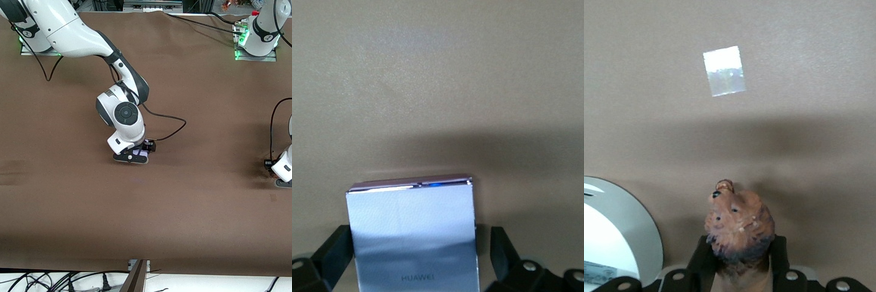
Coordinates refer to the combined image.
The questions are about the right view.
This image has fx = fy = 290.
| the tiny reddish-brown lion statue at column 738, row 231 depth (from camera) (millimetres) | 133 |
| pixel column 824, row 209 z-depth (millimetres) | 201 |
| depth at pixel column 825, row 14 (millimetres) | 179 |
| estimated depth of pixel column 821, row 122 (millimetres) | 191 |
